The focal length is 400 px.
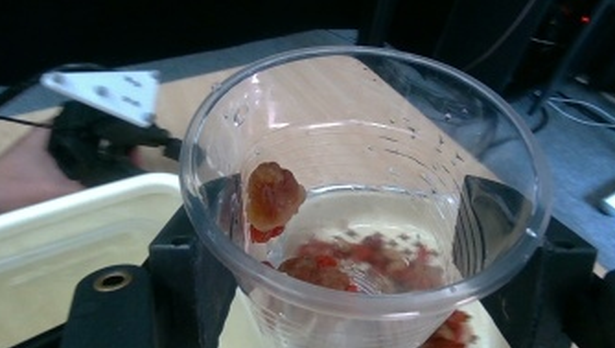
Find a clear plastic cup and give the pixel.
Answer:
(363, 216)

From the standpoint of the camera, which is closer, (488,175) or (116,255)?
(488,175)

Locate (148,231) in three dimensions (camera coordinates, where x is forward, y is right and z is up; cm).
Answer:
(24.7, -9.8, -3.5)

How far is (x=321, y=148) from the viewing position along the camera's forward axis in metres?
0.130

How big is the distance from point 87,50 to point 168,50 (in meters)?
0.254

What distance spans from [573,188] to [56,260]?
1.602m

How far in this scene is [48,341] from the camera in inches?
2.52

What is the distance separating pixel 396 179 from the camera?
134 millimetres

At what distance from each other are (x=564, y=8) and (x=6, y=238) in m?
1.943

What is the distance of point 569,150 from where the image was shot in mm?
1560

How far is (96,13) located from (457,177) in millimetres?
1430

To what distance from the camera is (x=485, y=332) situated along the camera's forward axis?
226 mm

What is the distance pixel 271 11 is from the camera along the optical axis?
1.479 meters

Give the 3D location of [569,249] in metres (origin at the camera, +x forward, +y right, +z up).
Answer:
(0.070, 0.046, -0.013)

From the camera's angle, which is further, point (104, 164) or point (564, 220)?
point (564, 220)

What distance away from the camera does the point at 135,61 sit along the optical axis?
140.3 centimetres

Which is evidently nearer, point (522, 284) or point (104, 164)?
point (522, 284)

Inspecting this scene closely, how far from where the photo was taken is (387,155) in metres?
0.131
